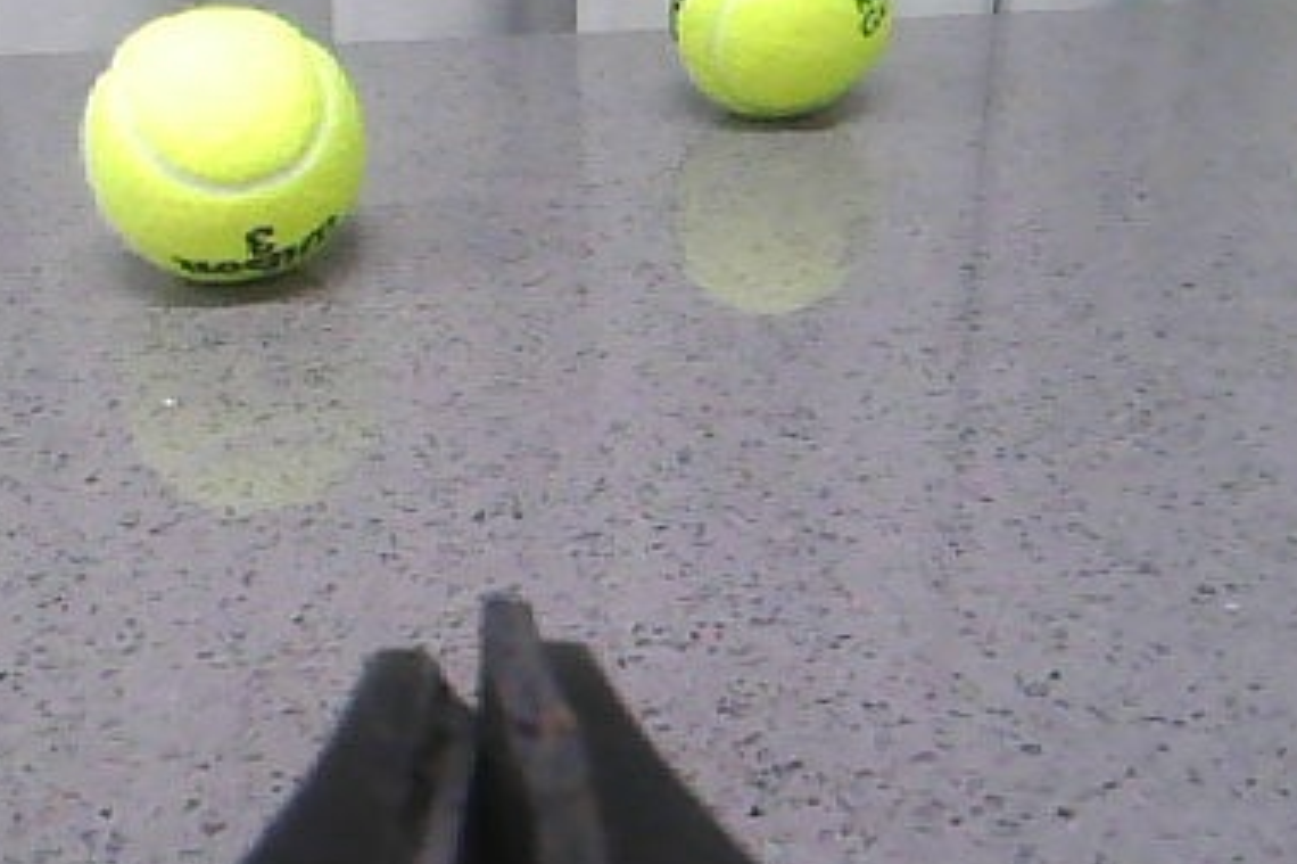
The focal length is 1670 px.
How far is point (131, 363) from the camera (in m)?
0.396
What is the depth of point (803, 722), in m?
0.254
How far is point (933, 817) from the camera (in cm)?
23.3
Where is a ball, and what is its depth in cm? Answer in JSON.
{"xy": [220, 124], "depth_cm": 40.5}
